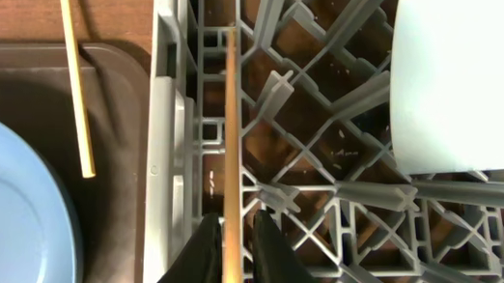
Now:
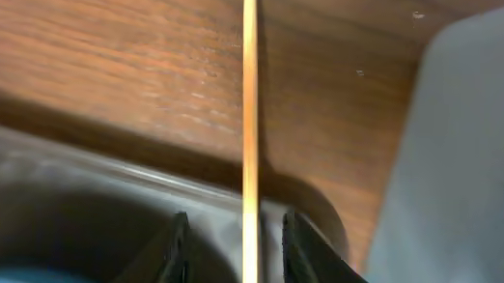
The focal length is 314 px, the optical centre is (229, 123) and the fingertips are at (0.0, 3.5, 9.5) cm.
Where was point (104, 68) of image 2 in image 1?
out of view
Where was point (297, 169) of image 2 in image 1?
[115, 33]
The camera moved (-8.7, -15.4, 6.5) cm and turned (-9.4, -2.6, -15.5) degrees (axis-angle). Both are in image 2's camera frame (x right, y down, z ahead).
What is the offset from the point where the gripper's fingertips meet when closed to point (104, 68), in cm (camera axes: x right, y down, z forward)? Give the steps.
Match in image 1: out of view, so can't triangulate
Depth by eye ≈ 16.9 cm
Right of the camera = (x - centre x) · depth / focal length = (104 - 229) · 16.9 / 314 = -6.7 cm
Down from the camera = (y - centre y) · depth / focal length = (68 - 123) · 16.9 / 314 = -3.0 cm
From the fingertips = (right, down, depth) - fingertips = (-6.7, -3.0, 16.9) - (0.0, 3.5, 9.5) = (-6.7, -6.5, 7.4) cm
Between the fingers? no
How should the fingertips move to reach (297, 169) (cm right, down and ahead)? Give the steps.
Match in image 1: (115, 33)
Lens distortion: small
With the camera's turn undone = (115, 33) rotated by (9.4, 2.6, 15.5) degrees = (160, -51)
Parallax in y = -51 - 169 = -220 px
Pixels from centre = -51 - 123 = -174 px
Depth = (focal length · move down - pixels from centre · move ahead) / parallax = (314 · (-15.4) - (-174) · 6.5) / (-220) = (-4835.6 - (-1131)) / (-220) = -3704.6 / (-220) = 16.8 cm
Right of the camera = (x - centre x) · depth / focal length = (297 - 229) · 16.8 / 314 = 3.6 cm
Down from the camera = (y - centre y) · depth / focal length = (169 - 123) · 16.8 / 314 = 2.5 cm
From the fingertips = (right, down, depth) - fingertips = (3.6, 2.5, 16.8) - (0.0, 3.5, 9.5) = (3.6, -1.0, 7.3) cm
Between the fingers? no
